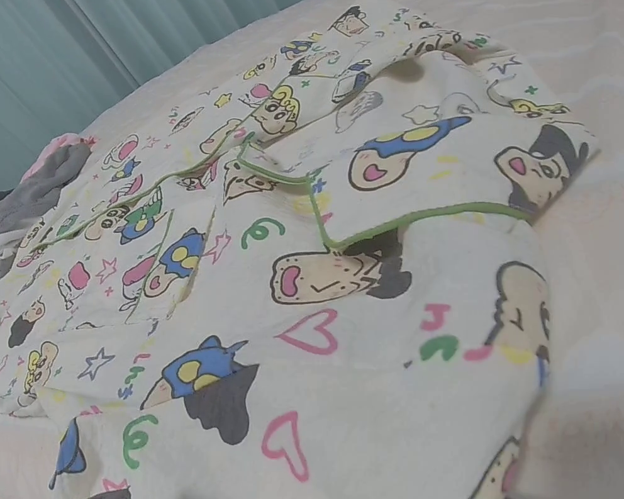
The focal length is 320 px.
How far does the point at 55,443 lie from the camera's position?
123 millimetres

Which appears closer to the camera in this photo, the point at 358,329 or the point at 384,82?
the point at 358,329

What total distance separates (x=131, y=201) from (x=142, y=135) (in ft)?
0.603

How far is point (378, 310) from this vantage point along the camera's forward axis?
0.108 metres

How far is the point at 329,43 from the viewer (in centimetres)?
34.2

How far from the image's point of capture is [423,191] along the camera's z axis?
0.121m

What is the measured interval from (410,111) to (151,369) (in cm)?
21.0

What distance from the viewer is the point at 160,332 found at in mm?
147

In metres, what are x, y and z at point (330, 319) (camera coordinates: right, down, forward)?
(0.007, 0.024, 0.110)

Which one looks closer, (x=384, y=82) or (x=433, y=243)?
(x=433, y=243)

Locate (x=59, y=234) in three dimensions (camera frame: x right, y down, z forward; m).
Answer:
(-0.305, -0.034, 0.336)

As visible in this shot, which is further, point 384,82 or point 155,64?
point 155,64

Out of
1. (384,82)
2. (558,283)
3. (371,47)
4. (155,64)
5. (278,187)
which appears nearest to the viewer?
(558,283)

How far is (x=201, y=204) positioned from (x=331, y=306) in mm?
137

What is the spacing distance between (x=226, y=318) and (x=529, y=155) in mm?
143

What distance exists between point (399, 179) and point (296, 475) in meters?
0.112

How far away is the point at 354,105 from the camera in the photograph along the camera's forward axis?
0.235m

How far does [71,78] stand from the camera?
4.567ft

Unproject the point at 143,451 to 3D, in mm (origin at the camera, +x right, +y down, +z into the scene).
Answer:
(-64, 74, 96)

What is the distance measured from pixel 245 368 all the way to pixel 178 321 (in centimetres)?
5.8

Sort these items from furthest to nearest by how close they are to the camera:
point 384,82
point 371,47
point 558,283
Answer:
point 371,47 > point 384,82 > point 558,283

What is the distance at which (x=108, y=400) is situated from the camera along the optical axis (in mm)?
128

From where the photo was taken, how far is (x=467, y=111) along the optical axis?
0.508 ft
